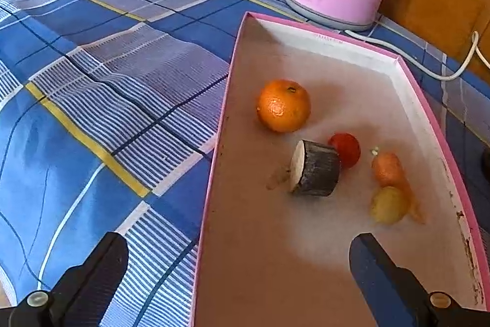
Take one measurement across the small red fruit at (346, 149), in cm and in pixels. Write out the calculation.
Real size ≈ 2.5 cm
Edges: (337, 133), (355, 164)
Apparent size = sqrt((355 - 337)^2 + (164 - 133)^2) = 36 px
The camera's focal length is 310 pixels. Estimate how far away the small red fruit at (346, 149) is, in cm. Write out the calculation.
Distance from the camera = focal length * real size / apparent size = 310 * 2.5 / 36 = 21.5 cm
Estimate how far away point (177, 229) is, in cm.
16.6
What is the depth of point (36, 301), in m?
0.063
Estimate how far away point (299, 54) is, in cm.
31.0
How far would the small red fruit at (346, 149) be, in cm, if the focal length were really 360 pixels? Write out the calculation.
Distance from the camera = focal length * real size / apparent size = 360 * 2.5 / 36 = 25.0 cm
